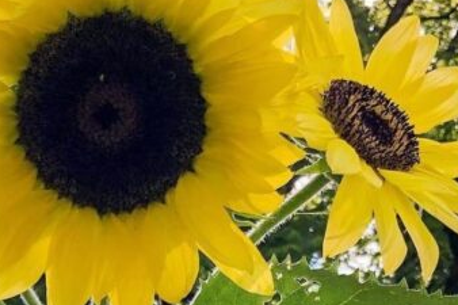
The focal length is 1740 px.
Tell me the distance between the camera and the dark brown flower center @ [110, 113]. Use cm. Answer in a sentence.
The camera is 73 centimetres from the dark brown flower center @ [110, 113].
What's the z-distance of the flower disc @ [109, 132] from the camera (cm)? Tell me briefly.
Roughly 72 centimetres.
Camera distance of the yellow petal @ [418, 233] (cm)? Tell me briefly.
Depth: 76 centimetres.
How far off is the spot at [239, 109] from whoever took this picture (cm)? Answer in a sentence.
The camera is 70 centimetres from the spot at [239, 109].
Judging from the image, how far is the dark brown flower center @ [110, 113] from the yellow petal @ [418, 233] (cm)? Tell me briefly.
Best guess: 15 centimetres.
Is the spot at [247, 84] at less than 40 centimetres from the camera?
No
